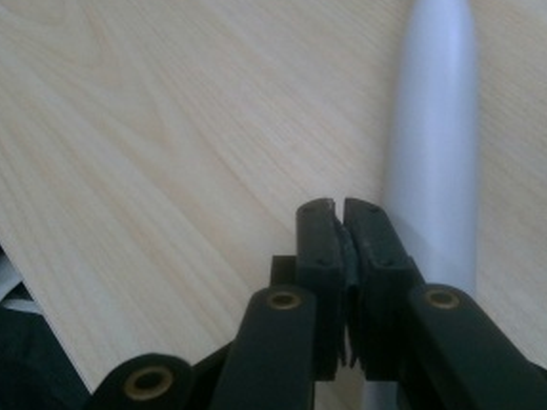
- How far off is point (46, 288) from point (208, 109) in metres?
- roughly 0.079 metres
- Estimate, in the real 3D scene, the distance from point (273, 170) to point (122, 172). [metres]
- Around 0.052 metres, point to point.
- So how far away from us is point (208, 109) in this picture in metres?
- It's roughly 0.150 metres from the lens.
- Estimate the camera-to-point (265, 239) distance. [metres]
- 0.130 metres or so.
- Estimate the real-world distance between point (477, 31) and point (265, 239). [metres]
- Best guess: 0.108 metres.
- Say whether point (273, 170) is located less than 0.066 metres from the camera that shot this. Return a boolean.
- False
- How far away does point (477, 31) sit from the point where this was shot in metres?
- Looks like 0.146 metres.
